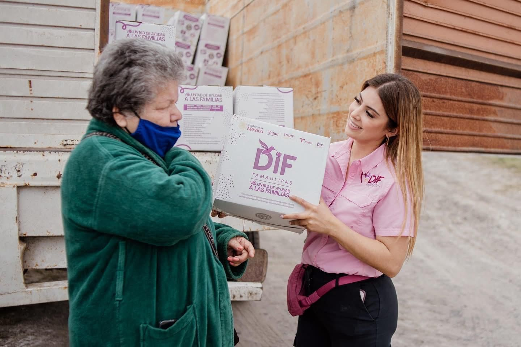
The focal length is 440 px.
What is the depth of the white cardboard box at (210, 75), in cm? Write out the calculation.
Opposite edges: (197, 75), (227, 76)
Physical span ≈ 35.6 cm
Apparent span = sqrt((227 - 197)^2 + (76 - 75)^2) = 30 px
Distance = focal length * physical span / apparent span = 440 * 35.6 / 30 = 522.1 cm
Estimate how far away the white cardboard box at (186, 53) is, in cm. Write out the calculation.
Opposite edges: (185, 42), (185, 64)
Physical span ≈ 26.4 cm
Apparent span = 64 - 42 = 22 px
Distance = focal length * physical span / apparent span = 440 * 26.4 / 22 = 528.0 cm
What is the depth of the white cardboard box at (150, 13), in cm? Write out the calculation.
Opposite edges: (136, 12), (164, 15)
Physical span ≈ 33.4 cm
Apparent span = sqrt((164 - 136)^2 + (15 - 12)^2) = 28 px
Distance = focal length * physical span / apparent span = 440 * 33.4 / 28 = 524.9 cm
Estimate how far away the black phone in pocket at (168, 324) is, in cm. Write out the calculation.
Opposite edges: (159, 324), (176, 321)
Physical span ≈ 5.1 cm
Apparent span = sqrt((176 - 159)^2 + (324 - 321)^2) = 17 px
Distance = focal length * physical span / apparent span = 440 * 5.1 / 17 = 132.0 cm
